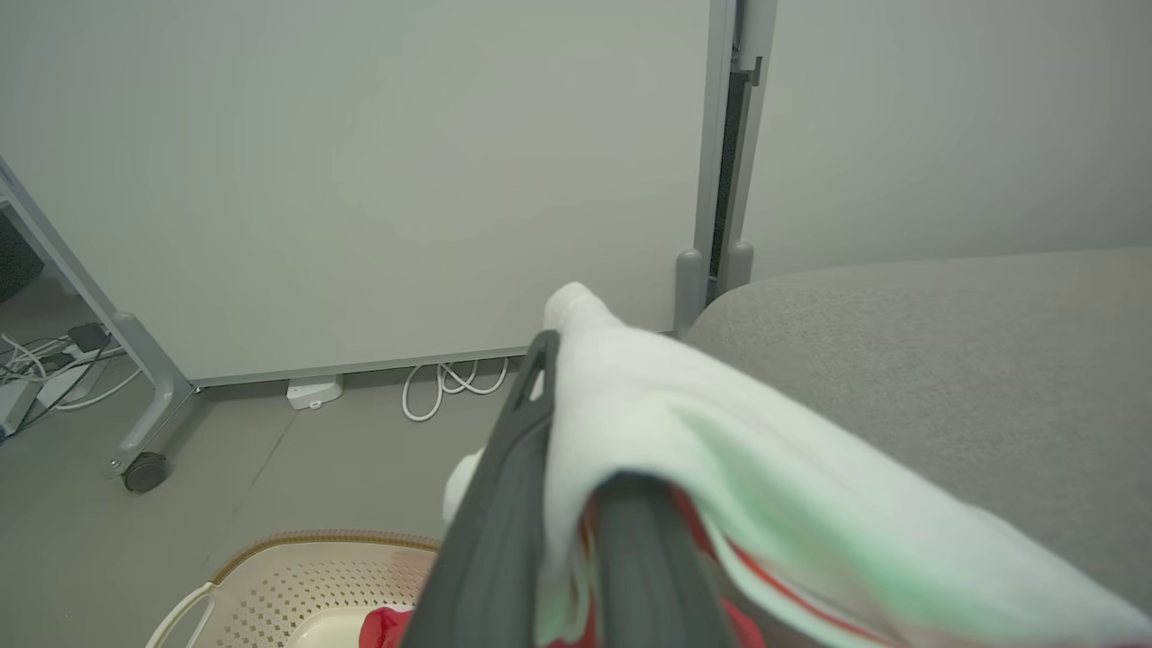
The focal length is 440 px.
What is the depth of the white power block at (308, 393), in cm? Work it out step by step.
Physical size ≈ 9.6 cm
Edges: (287, 395), (341, 390)
Size in the image = √((341 − 287)² + (395 − 390)²) = 54 px
Depth = focal length × physical size / size in the image = 440 × 9.6 / 54 = 78.2 cm
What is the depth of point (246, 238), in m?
0.64
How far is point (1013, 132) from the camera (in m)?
0.58
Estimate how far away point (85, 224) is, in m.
0.61
